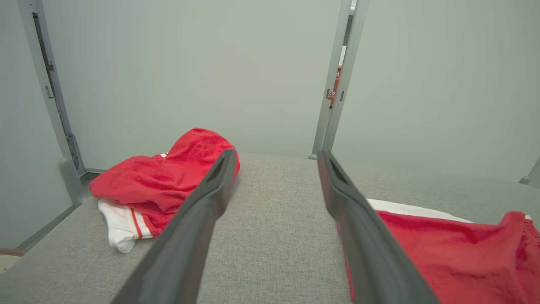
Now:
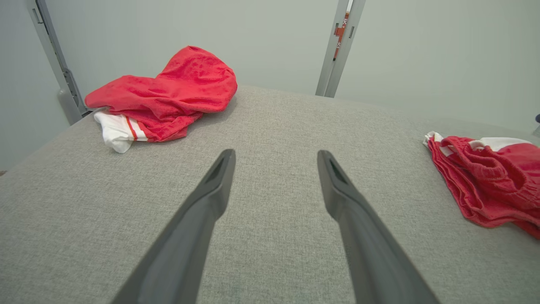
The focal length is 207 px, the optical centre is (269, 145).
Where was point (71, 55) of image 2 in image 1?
[76, 121]
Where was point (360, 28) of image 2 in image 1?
[350, 91]
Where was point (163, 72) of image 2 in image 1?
[169, 157]
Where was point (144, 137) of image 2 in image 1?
[149, 235]
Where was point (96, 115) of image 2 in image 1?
[101, 209]
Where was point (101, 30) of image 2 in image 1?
[108, 98]
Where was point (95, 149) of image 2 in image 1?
[98, 248]
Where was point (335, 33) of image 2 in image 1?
[327, 97]
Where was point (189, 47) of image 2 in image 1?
[194, 129]
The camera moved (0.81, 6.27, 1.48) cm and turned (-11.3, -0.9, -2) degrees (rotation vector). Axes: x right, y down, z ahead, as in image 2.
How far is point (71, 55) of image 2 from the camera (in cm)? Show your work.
In image 1: (76, 121)
Lens distortion: too large to triangulate
Estimated depth ≈ 72.7 cm
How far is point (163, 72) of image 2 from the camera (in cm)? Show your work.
In image 1: (169, 157)
Lens distortion: small
Corrected for the turn = (169, 157) rotated by (11.3, 0.9, 2) degrees = (172, 113)
Parallax in y = 113 − 72 = 41 px
Pixels from centre = 113 − 145 = -32 px
Depth = (focal length × move down − pixels from centre × move ahead) / parallax = (207 × 6.27 − (-32) × 1.48) / 41 = (1297.89 − (-47.36)) / 41 = 1345.25 / 41 = 32.8 cm
